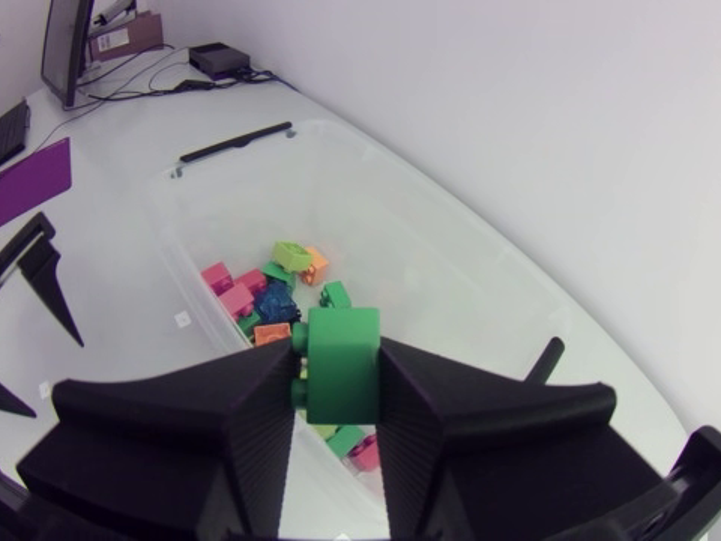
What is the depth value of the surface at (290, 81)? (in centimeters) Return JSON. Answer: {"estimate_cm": 77.5}
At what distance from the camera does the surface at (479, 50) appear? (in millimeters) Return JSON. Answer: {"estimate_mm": 404}
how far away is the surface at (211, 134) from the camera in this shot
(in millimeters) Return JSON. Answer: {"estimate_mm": 582}
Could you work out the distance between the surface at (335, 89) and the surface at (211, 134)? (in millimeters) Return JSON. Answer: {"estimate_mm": 287}
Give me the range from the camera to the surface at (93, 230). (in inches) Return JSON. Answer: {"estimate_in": 15.3}
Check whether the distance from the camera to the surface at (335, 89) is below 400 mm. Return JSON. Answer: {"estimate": false}
